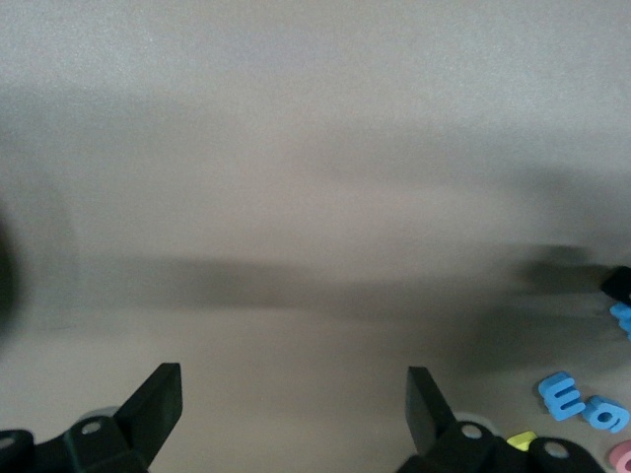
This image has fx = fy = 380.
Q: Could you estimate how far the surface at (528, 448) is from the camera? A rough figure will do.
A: 98 millimeters from the camera.
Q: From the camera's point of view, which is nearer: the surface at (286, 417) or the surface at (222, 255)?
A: The surface at (222, 255) is nearer the lens.
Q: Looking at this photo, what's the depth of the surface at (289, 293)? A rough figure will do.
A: The camera is 243 millimeters from the surface at (289, 293).
